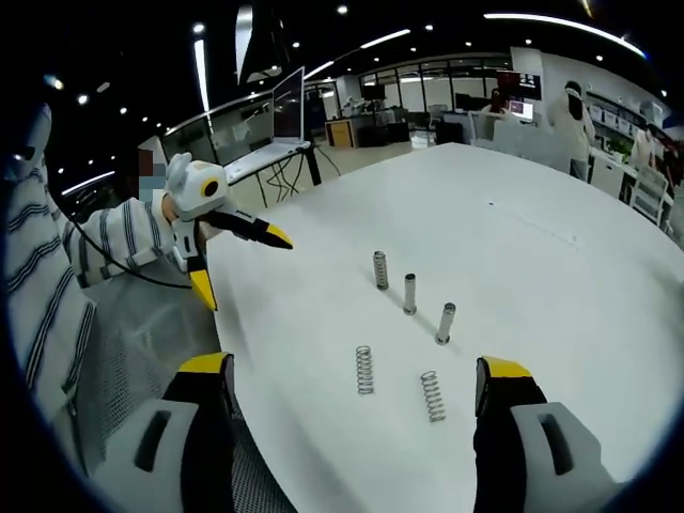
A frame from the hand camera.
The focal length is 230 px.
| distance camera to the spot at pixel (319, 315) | 291 millimetres |
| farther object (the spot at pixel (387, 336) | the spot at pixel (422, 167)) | the spot at pixel (422, 167) |
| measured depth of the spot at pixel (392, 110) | 4436 millimetres |
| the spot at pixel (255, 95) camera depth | 4212 millimetres |
